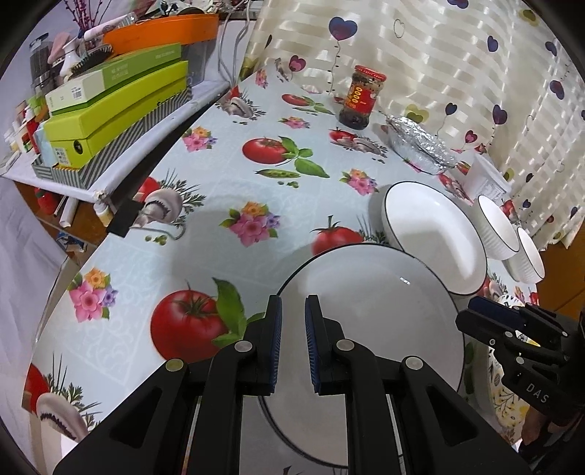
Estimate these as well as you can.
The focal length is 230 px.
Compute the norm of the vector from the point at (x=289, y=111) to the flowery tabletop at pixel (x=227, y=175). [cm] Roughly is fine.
about 24 cm

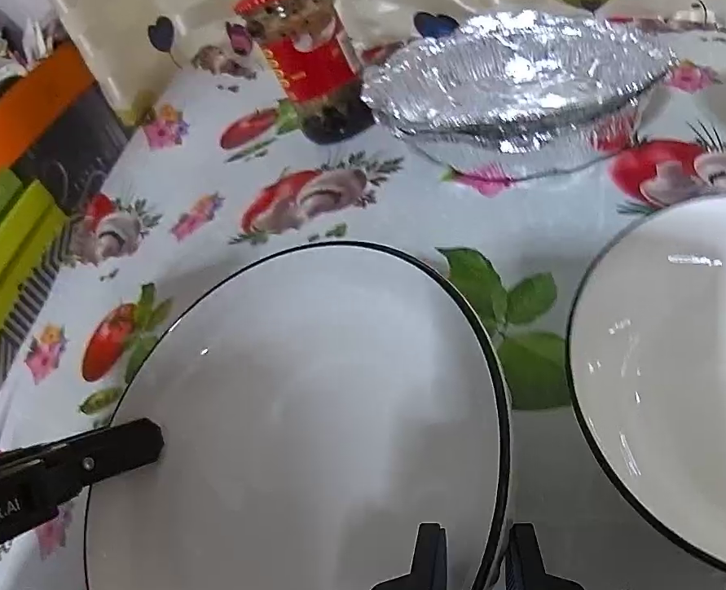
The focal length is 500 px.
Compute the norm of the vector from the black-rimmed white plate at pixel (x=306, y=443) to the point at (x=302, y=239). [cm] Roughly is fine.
about 16 cm

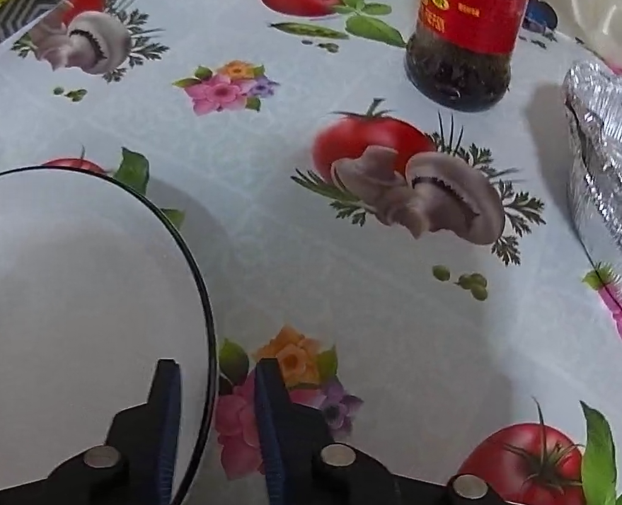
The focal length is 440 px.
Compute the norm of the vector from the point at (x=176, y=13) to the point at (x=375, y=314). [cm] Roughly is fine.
about 26 cm

